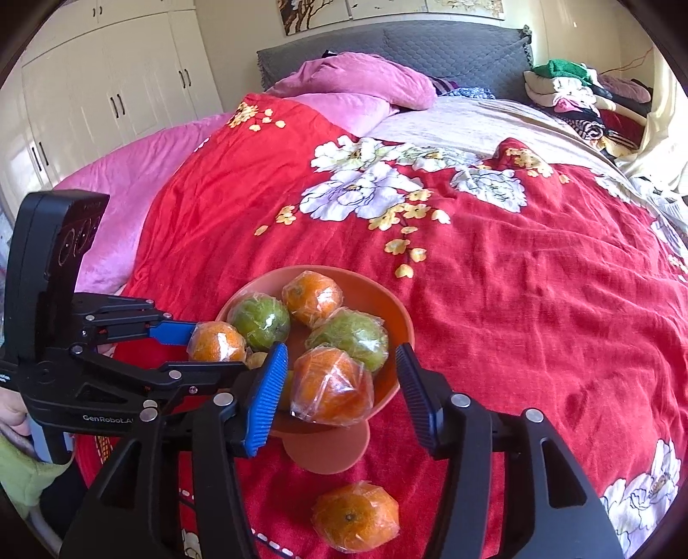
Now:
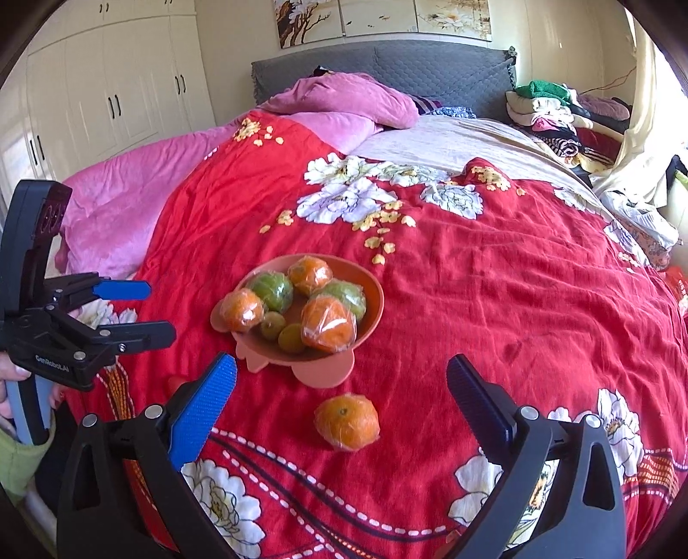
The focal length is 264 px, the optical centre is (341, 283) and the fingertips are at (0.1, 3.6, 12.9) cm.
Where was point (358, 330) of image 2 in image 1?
[376, 390]
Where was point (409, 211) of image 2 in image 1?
[440, 203]
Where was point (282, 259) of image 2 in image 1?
[278, 274]
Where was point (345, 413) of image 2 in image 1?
[352, 520]
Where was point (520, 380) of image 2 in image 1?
[584, 452]
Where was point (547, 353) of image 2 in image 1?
[614, 406]
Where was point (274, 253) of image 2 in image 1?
[270, 262]
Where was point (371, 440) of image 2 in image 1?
[387, 540]
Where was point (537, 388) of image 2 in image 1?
[601, 462]
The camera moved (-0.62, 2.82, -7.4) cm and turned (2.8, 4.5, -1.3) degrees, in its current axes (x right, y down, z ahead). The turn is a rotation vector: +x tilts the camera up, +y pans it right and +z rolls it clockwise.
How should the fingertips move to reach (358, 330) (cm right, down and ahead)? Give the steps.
Match in image 1: (376, 390)
Lens distortion: small
Without the rotation = (376, 390) rotated by (-2.8, -4.5, 1.3) degrees = (353, 405)
Shift in y = 405 − 330 = 75 px
Pixels from centre = 405 − 283 = 122 px
Depth = (focal length × move down − pixels from centre × move ahead) ÷ shift = (264 × 2.82 − 122 × (-7.4)) ÷ 75 = (744.48 − (-902.8)) ÷ 75 = 1647.28 ÷ 75 = 22.0 cm
Right of the camera = (x − centre x) × depth ÷ focal length = (358 − 341) × 22.0 ÷ 264 = 1.4 cm
Down from the camera = (y − centre y) × depth ÷ focal length = (330 − 283) × 22.0 ÷ 264 = 3.9 cm
From the fingertips = (right, down, depth) − fingertips = (1.4, 3.9, 22.0) − (0.1, 3.6, 12.9) = (1.3, 0.3, 9.1) cm
Is that point where the fingertips would close? no
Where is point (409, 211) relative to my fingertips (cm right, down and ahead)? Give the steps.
Match in image 1: (440, 203)
Lens distortion: too large to triangulate
Depth by eye ≈ 34.3 cm
Right of the camera ≈ 9.4 cm
Down from the camera ≈ -9.9 cm
From the fingertips = (right, down, depth) − fingertips = (9.4, -9.9, 34.3) − (0.1, 3.6, 12.9) = (9.3, -13.5, 21.4) cm
Is that point where the fingertips would close? no
